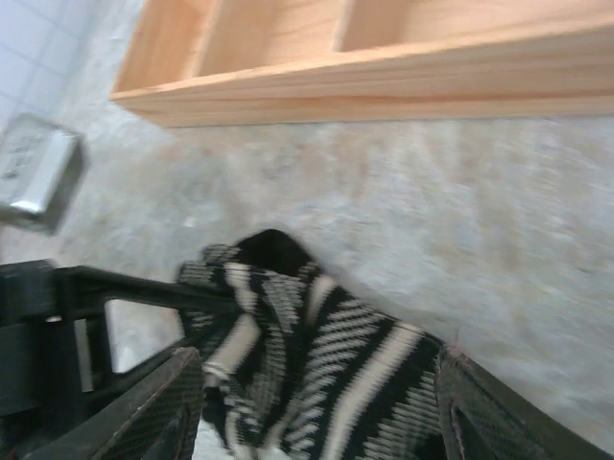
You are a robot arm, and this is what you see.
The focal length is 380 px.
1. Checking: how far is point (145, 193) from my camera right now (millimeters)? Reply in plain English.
Depth: 328 millimeters.
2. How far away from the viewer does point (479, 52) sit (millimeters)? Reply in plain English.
Estimated at 129 millimeters.
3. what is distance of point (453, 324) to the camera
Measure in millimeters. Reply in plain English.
Depth: 155 millimeters.
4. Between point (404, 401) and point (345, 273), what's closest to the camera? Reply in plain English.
I'd say point (404, 401).
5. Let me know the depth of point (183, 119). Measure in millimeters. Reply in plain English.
Roughly 296 millimeters.
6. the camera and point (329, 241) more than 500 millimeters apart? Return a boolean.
False
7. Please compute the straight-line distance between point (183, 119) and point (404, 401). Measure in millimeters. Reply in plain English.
Close to 258 millimeters.
